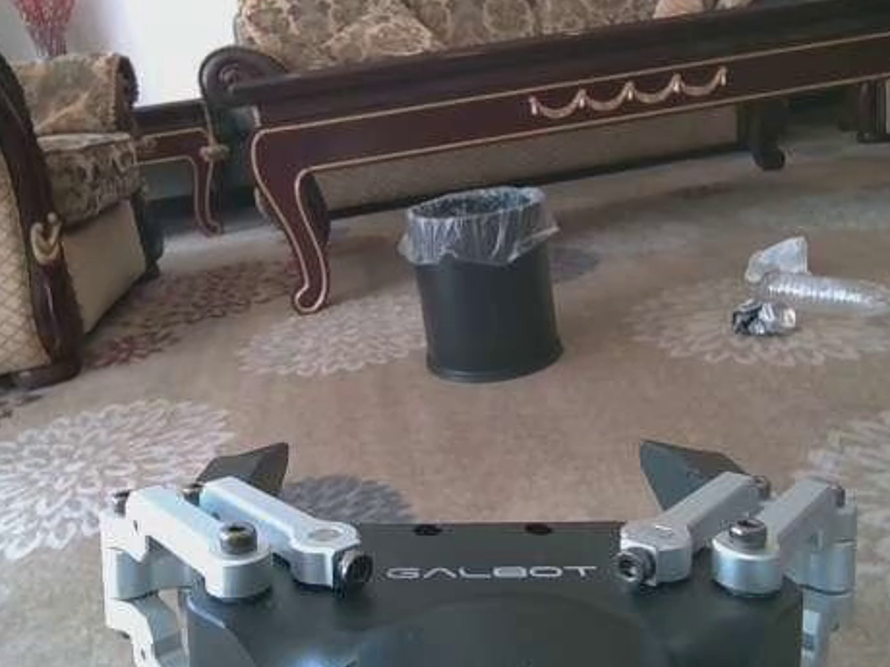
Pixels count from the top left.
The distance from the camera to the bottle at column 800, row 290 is 49 in.
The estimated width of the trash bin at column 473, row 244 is 8 in.
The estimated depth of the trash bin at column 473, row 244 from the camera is 44 in.
